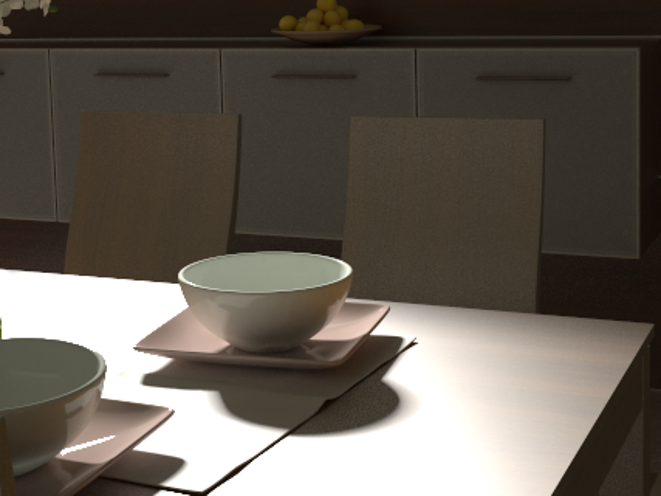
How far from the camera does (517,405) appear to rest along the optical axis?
165 centimetres

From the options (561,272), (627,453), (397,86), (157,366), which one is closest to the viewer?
(157,366)

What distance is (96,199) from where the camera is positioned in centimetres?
272

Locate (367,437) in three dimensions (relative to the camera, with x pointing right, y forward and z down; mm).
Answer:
(39, 1549, 207)

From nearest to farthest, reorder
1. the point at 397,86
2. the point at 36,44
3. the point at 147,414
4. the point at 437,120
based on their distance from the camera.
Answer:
1. the point at 147,414
2. the point at 437,120
3. the point at 397,86
4. the point at 36,44

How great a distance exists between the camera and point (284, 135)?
4089 mm

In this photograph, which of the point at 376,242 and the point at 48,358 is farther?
the point at 376,242

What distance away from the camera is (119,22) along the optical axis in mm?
4601

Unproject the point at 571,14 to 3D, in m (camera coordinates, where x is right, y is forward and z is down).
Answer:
(0.71, 4.05, -0.68)

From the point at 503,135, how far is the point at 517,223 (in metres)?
0.16

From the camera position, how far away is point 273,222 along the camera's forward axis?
4164 millimetres

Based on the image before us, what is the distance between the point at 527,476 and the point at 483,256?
1028 mm

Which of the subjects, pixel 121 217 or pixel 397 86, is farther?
pixel 397 86

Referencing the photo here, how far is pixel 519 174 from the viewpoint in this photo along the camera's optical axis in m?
2.44

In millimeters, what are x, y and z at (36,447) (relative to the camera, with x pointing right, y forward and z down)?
(-291, 1365, 196)

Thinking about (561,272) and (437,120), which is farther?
(561,272)

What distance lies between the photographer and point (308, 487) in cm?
141

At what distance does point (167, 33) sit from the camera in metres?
4.54

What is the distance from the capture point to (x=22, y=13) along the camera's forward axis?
15.5 ft

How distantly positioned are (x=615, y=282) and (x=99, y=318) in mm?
2434

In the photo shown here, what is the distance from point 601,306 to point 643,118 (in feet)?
2.26

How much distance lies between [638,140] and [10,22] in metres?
2.28

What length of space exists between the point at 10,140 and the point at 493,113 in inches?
64.0
